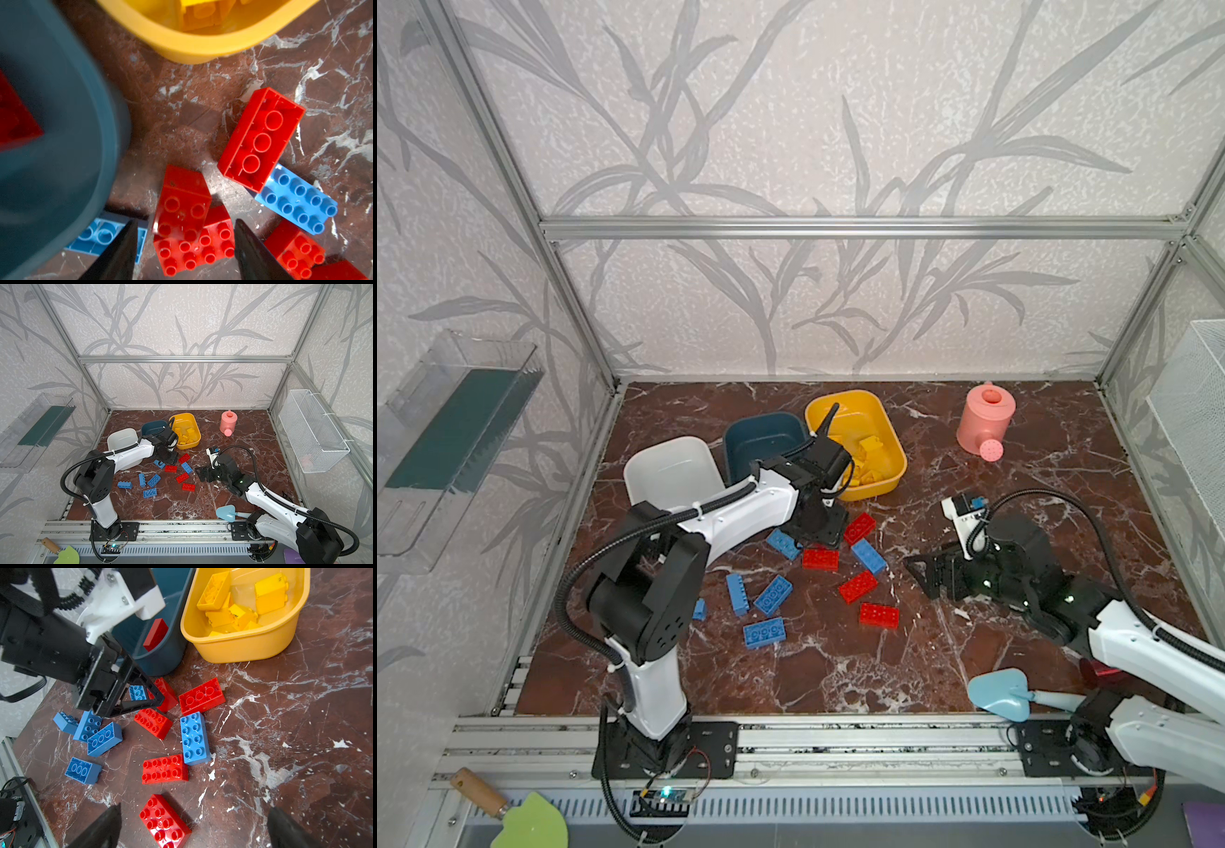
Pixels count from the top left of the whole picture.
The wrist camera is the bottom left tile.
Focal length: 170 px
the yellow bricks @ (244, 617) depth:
0.253 m
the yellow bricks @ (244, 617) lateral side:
right
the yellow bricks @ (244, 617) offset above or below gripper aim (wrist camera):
up: 0.101 m
